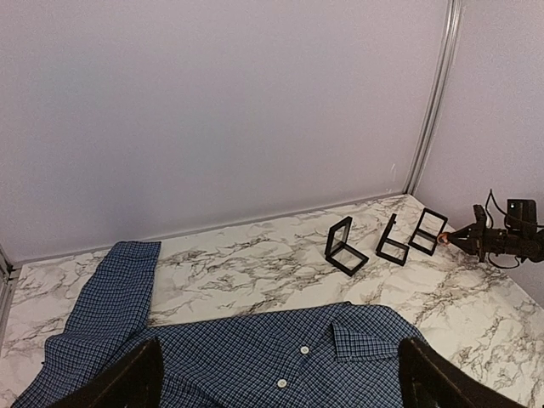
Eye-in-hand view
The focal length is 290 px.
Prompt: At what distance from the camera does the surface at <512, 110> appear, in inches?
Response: About 20.9 in from the camera.

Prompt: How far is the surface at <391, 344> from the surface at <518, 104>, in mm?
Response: Roughly 647 mm.

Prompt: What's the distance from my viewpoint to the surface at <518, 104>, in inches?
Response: About 20.1 in from the camera.

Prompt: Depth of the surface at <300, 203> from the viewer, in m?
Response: About 0.749 m from the camera.

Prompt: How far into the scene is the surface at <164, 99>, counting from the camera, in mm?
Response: Approximately 474 mm.

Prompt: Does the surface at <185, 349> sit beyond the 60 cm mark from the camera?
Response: no

